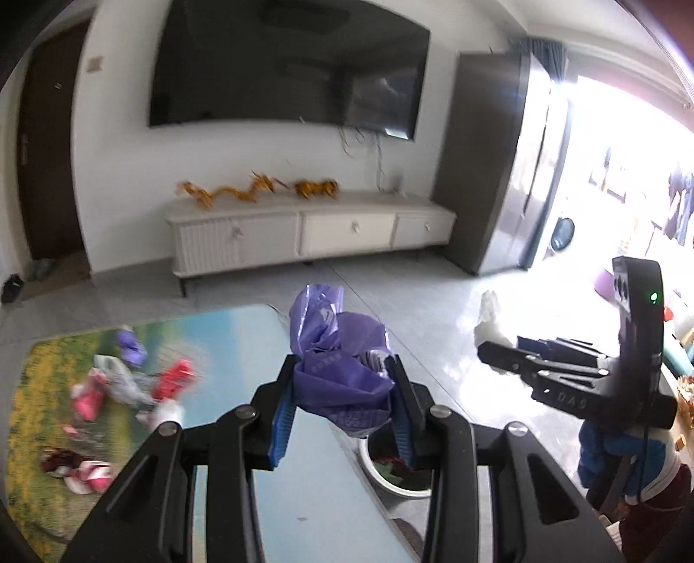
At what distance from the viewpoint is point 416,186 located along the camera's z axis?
187.3 cm

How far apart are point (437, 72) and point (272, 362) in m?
2.097

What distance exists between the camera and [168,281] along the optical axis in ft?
4.003

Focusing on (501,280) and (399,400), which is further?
(501,280)

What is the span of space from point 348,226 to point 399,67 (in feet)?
3.561

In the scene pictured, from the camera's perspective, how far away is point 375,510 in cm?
21.7

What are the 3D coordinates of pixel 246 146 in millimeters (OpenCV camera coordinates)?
(-492, -741, 1149)

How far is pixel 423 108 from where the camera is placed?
4.889 ft

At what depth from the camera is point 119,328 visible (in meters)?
0.354

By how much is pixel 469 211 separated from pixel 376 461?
1723 millimetres

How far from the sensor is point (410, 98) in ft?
4.331

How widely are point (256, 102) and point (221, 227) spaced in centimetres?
64.3

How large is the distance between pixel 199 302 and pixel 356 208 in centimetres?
92.5

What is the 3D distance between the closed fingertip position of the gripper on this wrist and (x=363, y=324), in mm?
21

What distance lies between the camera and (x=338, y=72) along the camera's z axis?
1.065m

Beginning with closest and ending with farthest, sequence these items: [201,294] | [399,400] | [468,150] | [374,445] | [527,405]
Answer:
[399,400], [374,445], [527,405], [201,294], [468,150]

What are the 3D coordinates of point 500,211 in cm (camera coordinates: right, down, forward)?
(104.4, -53.5, 149.1)

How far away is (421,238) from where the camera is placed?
1740mm

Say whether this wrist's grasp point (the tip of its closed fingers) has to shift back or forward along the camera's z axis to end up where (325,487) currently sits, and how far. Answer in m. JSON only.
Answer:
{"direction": "forward", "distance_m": 0.106}

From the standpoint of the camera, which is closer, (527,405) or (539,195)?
(527,405)

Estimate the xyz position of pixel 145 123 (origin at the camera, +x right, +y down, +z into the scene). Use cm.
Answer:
(-93.9, -79.9, 80.2)

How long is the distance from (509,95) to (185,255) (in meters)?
2.138

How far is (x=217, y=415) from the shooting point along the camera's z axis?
0.937ft

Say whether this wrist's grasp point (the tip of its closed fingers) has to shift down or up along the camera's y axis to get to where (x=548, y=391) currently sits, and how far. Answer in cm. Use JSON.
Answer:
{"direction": "down", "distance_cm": 2.2}

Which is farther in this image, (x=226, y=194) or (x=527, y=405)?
(x=226, y=194)

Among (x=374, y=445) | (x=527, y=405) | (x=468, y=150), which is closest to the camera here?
(x=374, y=445)

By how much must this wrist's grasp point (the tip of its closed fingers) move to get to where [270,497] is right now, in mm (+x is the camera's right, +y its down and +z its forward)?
(-78, 187, 85)
